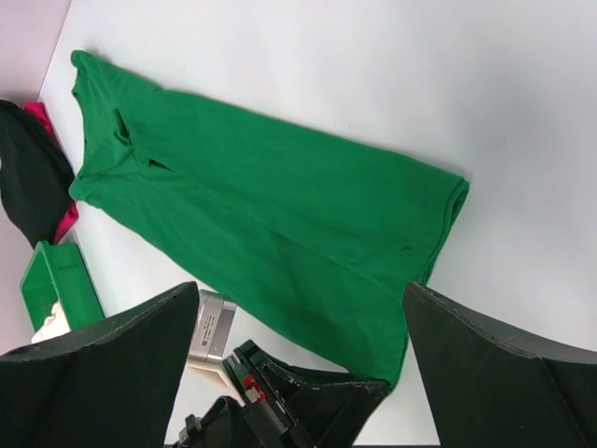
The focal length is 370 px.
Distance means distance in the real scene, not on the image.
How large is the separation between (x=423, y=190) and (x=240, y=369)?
0.614 ft

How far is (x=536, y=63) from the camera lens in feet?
0.75

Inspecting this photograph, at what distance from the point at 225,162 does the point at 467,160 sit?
0.24 metres

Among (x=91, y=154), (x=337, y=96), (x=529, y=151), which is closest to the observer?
(x=529, y=151)

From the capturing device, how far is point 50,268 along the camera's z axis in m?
0.68

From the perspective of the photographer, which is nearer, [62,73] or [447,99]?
[447,99]

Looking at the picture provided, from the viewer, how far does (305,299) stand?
373mm

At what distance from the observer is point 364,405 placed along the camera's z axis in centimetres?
28.9

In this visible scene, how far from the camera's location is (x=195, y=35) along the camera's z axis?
0.42 meters

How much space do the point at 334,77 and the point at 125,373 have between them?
0.29 m

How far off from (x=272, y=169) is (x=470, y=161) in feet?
0.58

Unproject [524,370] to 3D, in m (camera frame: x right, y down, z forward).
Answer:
(0.044, 0.029, 0.070)

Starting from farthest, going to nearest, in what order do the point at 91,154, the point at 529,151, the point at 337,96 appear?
1. the point at 91,154
2. the point at 337,96
3. the point at 529,151

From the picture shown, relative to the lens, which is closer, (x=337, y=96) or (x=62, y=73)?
(x=337, y=96)

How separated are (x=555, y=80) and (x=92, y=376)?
276 millimetres

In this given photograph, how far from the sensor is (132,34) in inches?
19.25

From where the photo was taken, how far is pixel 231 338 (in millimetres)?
472

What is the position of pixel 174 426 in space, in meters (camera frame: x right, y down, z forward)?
(-0.203, 0.343, 0.618)

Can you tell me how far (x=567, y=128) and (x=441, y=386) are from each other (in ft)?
0.65

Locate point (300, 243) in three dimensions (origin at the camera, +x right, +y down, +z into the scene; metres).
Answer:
(0.004, 0.021, 0.359)

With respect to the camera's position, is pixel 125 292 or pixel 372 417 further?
pixel 125 292

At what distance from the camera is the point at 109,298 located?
2.216ft

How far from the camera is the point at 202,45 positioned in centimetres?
41.4
